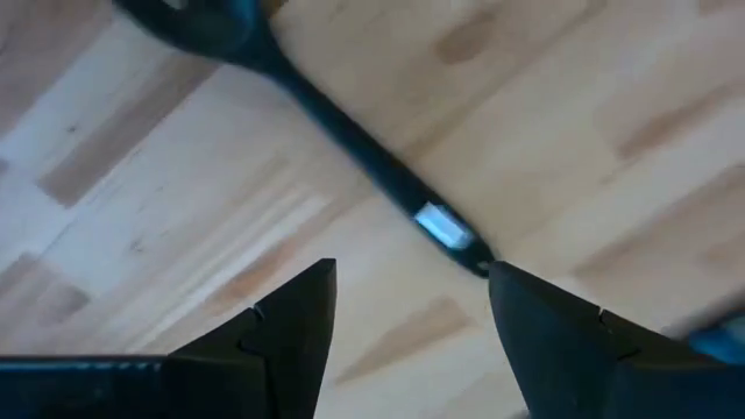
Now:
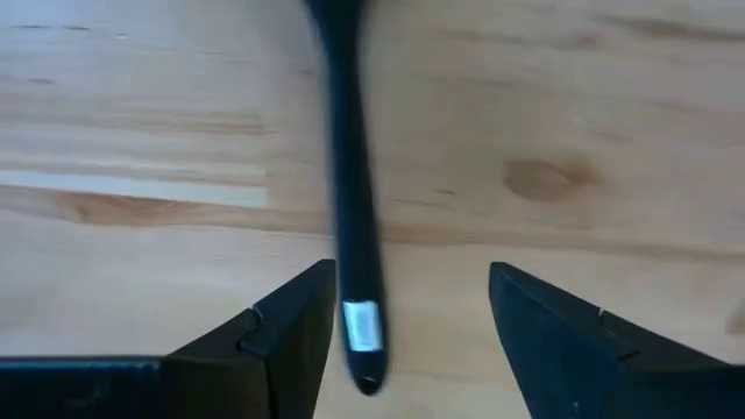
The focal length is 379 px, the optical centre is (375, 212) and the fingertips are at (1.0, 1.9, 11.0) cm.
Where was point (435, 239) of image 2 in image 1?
[441, 133]
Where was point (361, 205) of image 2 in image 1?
[377, 151]
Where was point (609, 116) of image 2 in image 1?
out of view
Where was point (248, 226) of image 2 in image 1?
[329, 223]
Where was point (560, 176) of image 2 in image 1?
[477, 25]
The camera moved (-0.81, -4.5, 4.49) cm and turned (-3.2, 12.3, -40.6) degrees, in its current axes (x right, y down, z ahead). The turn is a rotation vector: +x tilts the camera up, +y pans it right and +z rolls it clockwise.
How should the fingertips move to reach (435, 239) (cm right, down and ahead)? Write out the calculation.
Same point in image 1: (441, 133)
Lens distortion: small
With the camera's turn undone = (441, 133) rotated by (3.2, -12.3, 40.6) degrees = (408, 149)
Shift in y = 149 - 239 = -90 px
Pixels from centre = 149 - 212 = -63 px
Depth = (focal length * move down - pixels from centre * move ahead) / shift = (379 * (-4.5) - (-63) * 4.49) / (-90) = (-1705.5 - (-282.87)) / (-90) = -1422.63 / (-90) = 15.8 cm
Right of the camera = (x - centre x) * depth / focal length = (435 - 375) * 15.8 / 379 = 2.5 cm
Down from the camera = (y - centre y) * depth / focal length = (239 - 212) * 15.8 / 379 = 1.1 cm
From the fingertips = (right, down, depth) - fingertips = (2.5, 1.1, 15.8) - (1.0, 1.9, 11.0) = (1.5, -0.8, 4.8) cm
Between the fingers? no
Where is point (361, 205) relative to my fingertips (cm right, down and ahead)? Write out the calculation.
Same point in image 1: (377, 151)
Lens distortion: small
With the camera's turn undone = (377, 151) rotated by (3.2, -12.3, 40.6) degrees = (349, 118)
Shift in y = 118 - 205 = -87 px
Pixels from centre = 118 - 212 = -94 px
Depth = (focal length * move down - pixels from centre * move ahead) / shift = (379 * (-4.5) - (-94) * 4.49) / (-87) = (-1705.5 - (-422.06)) / (-87) = -1283.44 / (-87) = 14.8 cm
Right of the camera = (x - centre x) * depth / focal length = (361 - 375) * 14.8 / 379 = -0.5 cm
Down from the camera = (y - centre y) * depth / focal length = (205 - 212) * 14.8 / 379 = -0.3 cm
From the fingertips = (right, down, depth) - fingertips = (-0.5, -0.3, 14.8) - (1.0, 1.9, 11.0) = (-1.5, -2.2, 3.8) cm
Between the fingers? no
